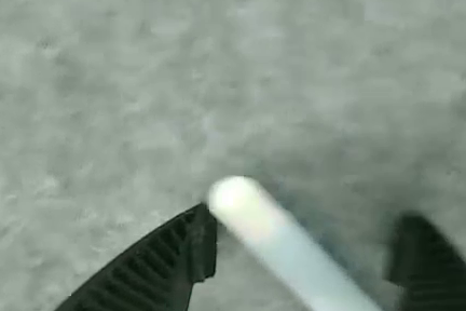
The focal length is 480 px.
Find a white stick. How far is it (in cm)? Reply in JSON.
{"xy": [300, 268], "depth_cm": 11.5}
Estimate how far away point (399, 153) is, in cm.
11.0
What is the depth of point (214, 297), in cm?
13.3
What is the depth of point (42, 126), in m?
0.111
